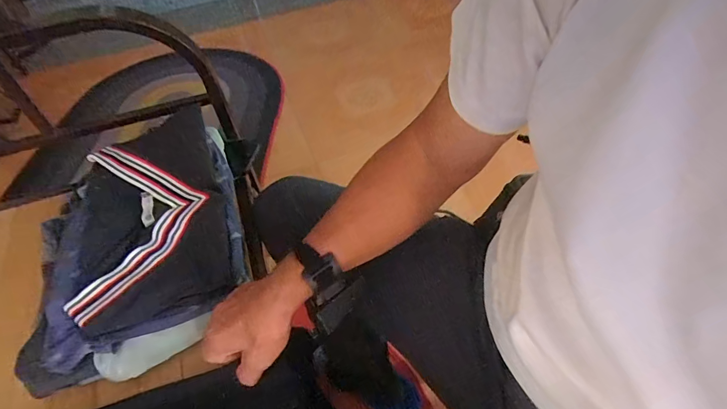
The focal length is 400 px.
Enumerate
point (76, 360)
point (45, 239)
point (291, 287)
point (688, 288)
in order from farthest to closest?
1. point (45, 239)
2. point (76, 360)
3. point (291, 287)
4. point (688, 288)

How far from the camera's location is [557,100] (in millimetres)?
261

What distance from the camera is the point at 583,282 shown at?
0.273m

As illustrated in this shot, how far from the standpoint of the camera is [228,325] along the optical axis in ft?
1.336

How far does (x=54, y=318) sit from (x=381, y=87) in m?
1.418

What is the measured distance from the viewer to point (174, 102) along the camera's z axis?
680 mm

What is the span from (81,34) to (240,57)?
97.1cm

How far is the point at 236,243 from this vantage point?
52.1 cm

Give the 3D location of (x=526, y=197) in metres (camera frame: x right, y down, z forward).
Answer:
(0.161, -0.007, 0.396)

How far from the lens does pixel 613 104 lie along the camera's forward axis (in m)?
0.218

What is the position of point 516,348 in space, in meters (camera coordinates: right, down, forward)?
(0.127, 0.120, 0.332)

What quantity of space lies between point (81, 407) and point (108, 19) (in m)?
0.475

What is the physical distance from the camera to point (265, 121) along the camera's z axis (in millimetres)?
1376

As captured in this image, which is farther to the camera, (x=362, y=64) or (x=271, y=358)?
(x=362, y=64)

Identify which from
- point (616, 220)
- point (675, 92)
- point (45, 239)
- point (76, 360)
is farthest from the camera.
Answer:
point (45, 239)

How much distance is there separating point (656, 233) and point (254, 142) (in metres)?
1.264

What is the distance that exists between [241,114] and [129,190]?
80.5 cm

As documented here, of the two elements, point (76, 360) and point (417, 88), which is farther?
point (417, 88)

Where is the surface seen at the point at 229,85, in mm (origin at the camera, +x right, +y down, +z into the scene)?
(-442, -394, 1323)

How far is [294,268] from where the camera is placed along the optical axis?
0.403 meters

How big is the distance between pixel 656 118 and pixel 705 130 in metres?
0.021

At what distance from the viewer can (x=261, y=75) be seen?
140.2 centimetres

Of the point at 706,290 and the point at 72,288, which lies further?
the point at 72,288
